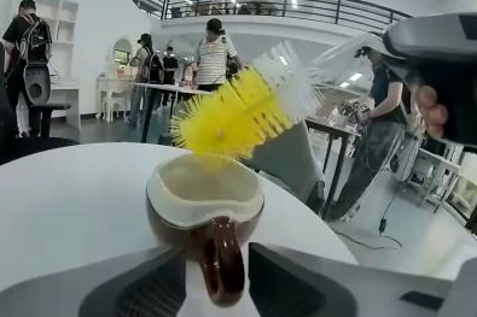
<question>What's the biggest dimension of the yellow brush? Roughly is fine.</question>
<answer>I'd guess 11 centimetres.</answer>
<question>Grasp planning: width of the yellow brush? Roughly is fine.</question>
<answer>About 6 centimetres across.</answer>
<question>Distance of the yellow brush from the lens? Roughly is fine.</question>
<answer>Somewhere near 13 centimetres.</answer>
